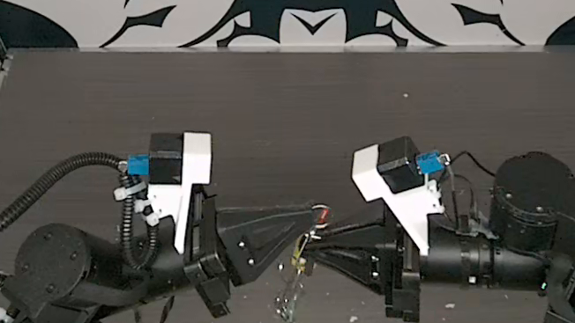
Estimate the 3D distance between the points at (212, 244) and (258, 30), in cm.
78.0
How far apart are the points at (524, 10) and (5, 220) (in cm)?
103.5
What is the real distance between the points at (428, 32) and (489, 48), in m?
0.123
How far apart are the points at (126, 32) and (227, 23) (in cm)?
18.9
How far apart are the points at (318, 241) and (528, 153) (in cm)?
18.1
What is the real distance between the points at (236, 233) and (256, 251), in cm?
4.0
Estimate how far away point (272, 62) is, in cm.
126.7
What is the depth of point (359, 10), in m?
1.214
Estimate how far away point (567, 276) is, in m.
0.479
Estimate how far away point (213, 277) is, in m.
0.506
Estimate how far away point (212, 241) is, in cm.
53.1
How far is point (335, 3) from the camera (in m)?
1.180
